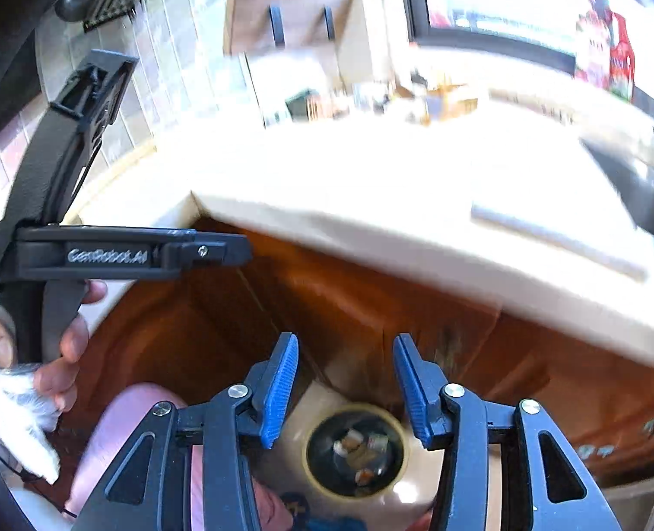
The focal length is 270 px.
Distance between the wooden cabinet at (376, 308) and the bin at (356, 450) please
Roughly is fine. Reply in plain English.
I'd say 62 centimetres.

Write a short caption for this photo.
A handheld gripper with blue-tipped jaws is held in a kitchen beside a pale countertop and wooden cabinets.

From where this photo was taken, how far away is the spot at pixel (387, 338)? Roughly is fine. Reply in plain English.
Around 27 centimetres.

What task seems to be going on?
Someone seems to be using a handheld gripper for a kitchen chore, perhaps throwing away scraps.

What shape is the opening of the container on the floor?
Round

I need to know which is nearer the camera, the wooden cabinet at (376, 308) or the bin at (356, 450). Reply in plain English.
The wooden cabinet.

